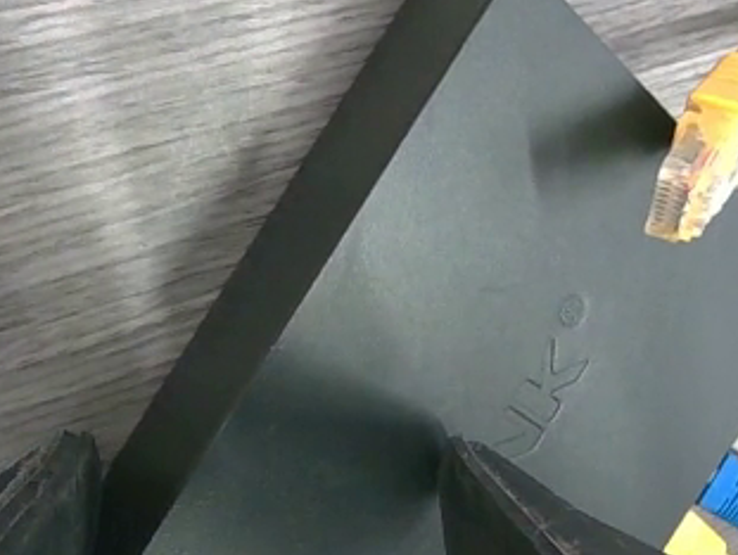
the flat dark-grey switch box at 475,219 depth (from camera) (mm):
146
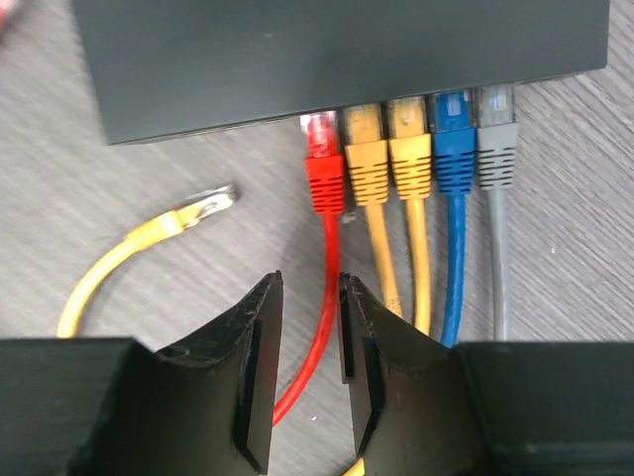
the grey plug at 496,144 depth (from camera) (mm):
130
